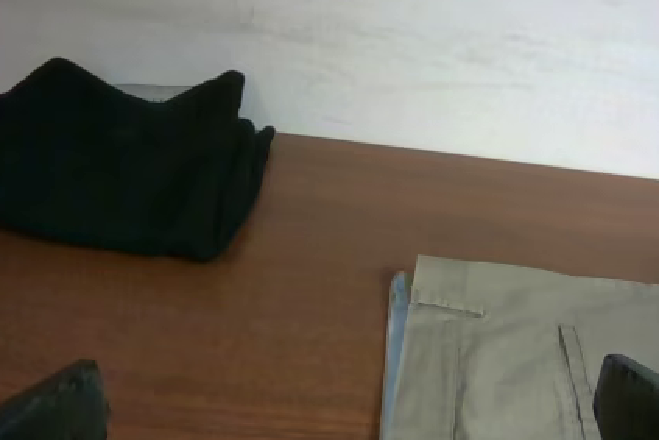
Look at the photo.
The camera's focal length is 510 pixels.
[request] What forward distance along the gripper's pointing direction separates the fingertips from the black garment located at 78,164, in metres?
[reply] 0.353 metres.
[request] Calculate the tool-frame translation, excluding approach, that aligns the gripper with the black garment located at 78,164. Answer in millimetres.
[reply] Move the gripper 250 millimetres left and 94 millimetres down.
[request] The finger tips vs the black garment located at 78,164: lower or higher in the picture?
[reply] In the picture, the finger tips appear lower than the black garment located at 78,164.
